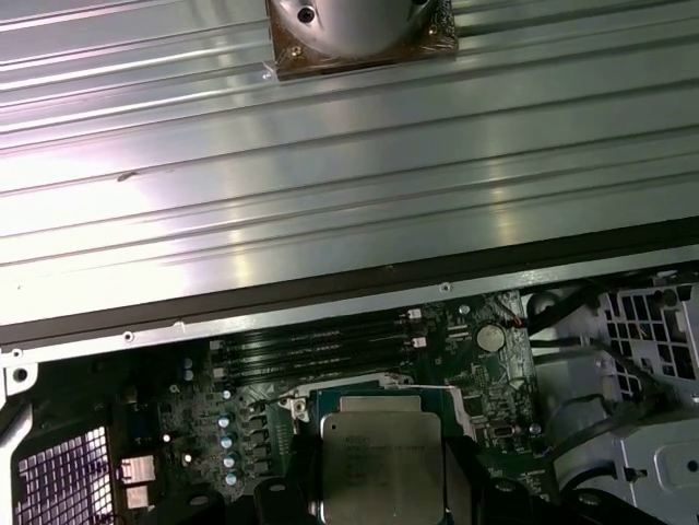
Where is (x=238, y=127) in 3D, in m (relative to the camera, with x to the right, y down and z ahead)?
(-0.098, -0.125, 0.381)

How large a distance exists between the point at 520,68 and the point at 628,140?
0.111m

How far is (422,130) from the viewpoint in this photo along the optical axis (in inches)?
14.69

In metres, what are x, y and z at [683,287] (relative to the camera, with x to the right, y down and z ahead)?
(0.195, 0.011, 0.250)

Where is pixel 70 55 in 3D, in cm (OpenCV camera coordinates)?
(-25.8, -19.7, 39.5)

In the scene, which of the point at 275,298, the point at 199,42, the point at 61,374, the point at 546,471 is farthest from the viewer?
the point at 199,42

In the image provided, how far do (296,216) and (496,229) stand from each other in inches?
6.67

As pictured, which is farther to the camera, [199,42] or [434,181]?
[199,42]

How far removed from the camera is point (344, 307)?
0.184 m

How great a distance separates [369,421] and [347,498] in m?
0.025

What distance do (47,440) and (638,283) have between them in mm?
375

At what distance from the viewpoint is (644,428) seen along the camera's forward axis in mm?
237

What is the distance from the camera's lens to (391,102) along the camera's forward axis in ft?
1.236

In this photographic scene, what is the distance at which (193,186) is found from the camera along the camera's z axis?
1.235 feet

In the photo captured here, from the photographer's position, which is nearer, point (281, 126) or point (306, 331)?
point (306, 331)

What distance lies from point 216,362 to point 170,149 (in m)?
0.196

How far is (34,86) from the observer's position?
1.285 feet

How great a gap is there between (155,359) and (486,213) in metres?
0.292

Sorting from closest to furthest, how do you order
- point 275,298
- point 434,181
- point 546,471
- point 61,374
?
point 275,298 < point 61,374 < point 546,471 < point 434,181

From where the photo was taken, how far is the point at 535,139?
14.50 inches

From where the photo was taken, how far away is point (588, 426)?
0.331 meters

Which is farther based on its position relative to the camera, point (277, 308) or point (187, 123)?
point (187, 123)

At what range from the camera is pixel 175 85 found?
0.388 m
